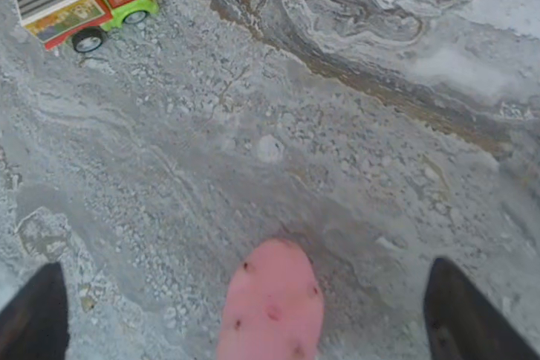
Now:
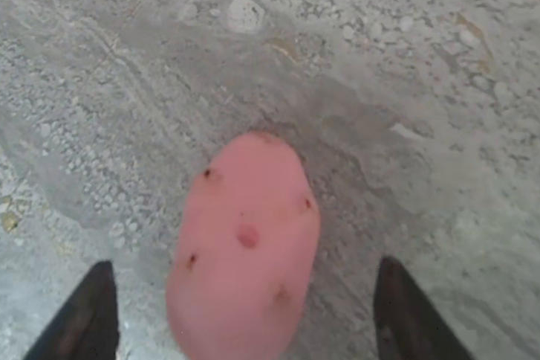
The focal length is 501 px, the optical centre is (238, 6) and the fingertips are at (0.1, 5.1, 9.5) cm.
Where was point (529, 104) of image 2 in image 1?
[476, 226]
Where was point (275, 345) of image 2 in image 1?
out of view
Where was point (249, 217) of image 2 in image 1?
[274, 298]
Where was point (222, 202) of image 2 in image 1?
[255, 285]
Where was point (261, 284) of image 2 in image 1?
[284, 345]
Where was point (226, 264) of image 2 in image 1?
[259, 331]
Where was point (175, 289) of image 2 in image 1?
[223, 348]
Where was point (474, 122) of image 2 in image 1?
[436, 238]
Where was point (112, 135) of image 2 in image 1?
[169, 237]
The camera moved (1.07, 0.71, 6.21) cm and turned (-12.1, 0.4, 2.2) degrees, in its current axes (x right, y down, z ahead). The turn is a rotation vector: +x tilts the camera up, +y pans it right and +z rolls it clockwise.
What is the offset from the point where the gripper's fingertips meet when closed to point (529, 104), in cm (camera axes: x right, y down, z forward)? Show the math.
Match in image 1: (476, 226)
Lens distortion: small
Without the rotation = (476, 226) rotated by (12.1, -0.4, -2.2) degrees = (463, 100)
Shift in x = 463 - 529 = -66 px
Pixels from centre = 463 - 238 = 225 px
Depth = (focal length * move right - pixels from centre * move ahead) / shift = (501 * 1.07 - 225 * 6.21) / (-66) = (536.07 - 1397.25) / (-66) = -861.18 / (-66) = 13.0 cm
Right of the camera ≈ 7.5 cm
Down from the camera ≈ 2.4 cm
From the fingertips = (right, down, depth) - fingertips = (7.5, 2.4, 13.0) - (0.1, 5.1, 9.5) = (7.4, -2.7, 3.5) cm
If I closed now, would that point be between the fingertips? no
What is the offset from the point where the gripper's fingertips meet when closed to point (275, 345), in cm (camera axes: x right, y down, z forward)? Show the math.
Match in image 1: out of view, so can't triangulate
Estimated depth ≈ 9.8 cm
Right of the camera ≈ 0.7 cm
Down from the camera ≈ 6.2 cm
From the fingertips = (right, down, depth) - fingertips = (0.7, 6.2, 9.8) - (0.1, 5.1, 9.5) = (0.6, 1.1, 0.3) cm
If I closed now, would that point be between the fingertips? maybe
